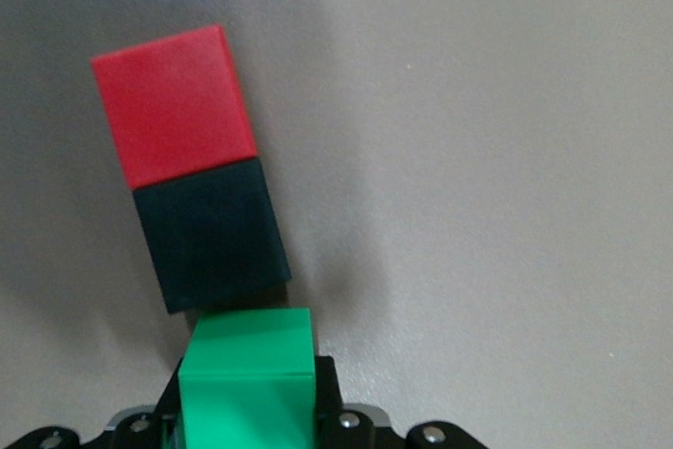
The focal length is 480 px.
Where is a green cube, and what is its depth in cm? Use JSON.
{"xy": [252, 403], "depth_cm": 12.0}
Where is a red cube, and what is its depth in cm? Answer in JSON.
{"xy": [175, 102], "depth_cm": 12.2}
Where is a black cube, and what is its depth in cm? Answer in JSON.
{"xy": [213, 232], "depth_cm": 12.5}
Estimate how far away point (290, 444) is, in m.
0.122
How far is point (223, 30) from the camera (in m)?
0.158
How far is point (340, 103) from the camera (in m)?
0.163
